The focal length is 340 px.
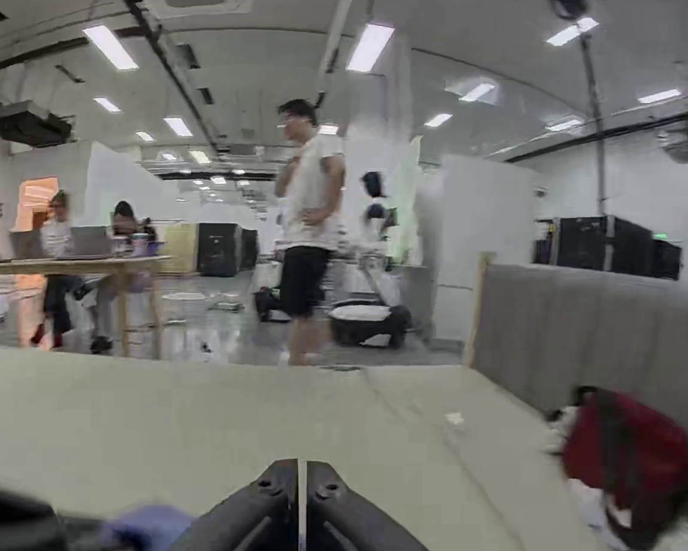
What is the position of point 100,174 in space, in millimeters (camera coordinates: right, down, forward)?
(-4787, -2180, 5568)

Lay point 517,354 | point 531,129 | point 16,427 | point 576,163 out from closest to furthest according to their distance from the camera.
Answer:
point 16,427, point 517,354, point 576,163, point 531,129

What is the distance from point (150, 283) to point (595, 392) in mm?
2489

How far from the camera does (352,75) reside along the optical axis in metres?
5.700

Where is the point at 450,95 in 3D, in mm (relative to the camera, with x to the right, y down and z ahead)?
(2279, -3761, 6410)

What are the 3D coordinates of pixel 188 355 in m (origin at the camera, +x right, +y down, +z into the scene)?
(-1.139, 0.577, 2.296)

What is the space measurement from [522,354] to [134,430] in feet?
2.961

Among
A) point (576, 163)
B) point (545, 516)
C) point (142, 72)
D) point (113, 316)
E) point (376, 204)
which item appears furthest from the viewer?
point (576, 163)

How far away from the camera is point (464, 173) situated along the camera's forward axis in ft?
9.535

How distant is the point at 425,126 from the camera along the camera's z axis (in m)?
6.635

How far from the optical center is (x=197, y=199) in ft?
24.446

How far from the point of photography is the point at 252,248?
7750 millimetres

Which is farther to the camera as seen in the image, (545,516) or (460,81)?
(460,81)

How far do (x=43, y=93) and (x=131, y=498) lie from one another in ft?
26.313

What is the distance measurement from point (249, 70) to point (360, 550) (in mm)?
7675

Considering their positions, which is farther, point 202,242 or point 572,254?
point 202,242

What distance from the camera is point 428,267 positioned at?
3266 mm

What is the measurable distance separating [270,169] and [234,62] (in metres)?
2.763

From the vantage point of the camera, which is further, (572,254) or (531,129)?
(531,129)

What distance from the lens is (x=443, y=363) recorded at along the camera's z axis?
101.13 inches

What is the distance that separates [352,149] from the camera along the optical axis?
19.173 ft

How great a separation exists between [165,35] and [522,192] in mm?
4990

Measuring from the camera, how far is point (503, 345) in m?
0.890
